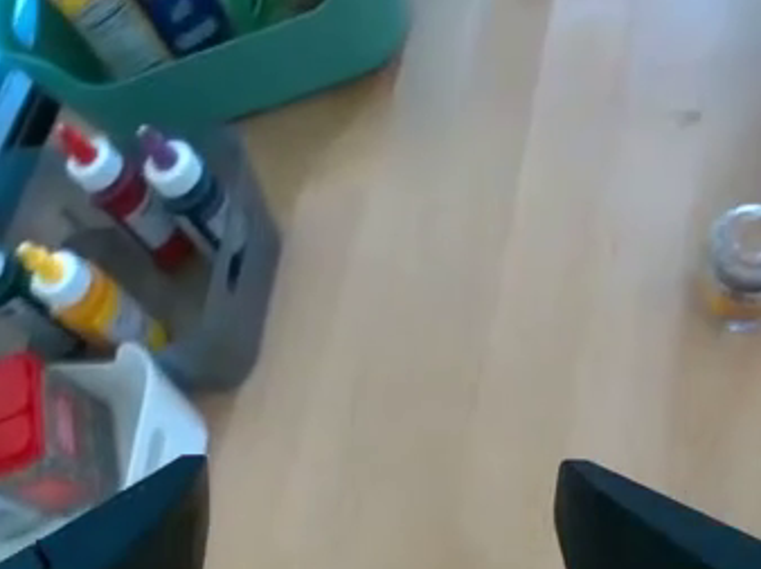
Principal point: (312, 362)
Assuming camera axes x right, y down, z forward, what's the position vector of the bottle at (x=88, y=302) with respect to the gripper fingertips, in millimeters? (-132, -52, 288)
